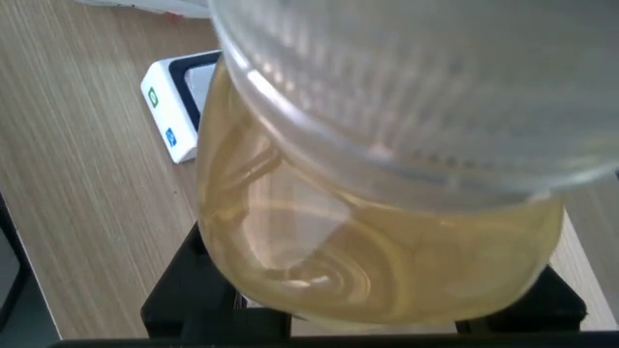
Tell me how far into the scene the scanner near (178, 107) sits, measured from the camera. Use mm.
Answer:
About 310 mm.
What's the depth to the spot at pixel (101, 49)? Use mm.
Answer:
About 337 mm.
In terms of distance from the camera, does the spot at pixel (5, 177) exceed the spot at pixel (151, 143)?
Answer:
No.
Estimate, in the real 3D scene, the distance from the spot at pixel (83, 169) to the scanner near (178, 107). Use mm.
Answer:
About 107 mm.
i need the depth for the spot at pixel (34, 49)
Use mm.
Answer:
About 302 mm.
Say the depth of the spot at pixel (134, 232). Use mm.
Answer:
About 310 mm.
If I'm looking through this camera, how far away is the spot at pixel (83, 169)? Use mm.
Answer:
About 299 mm.
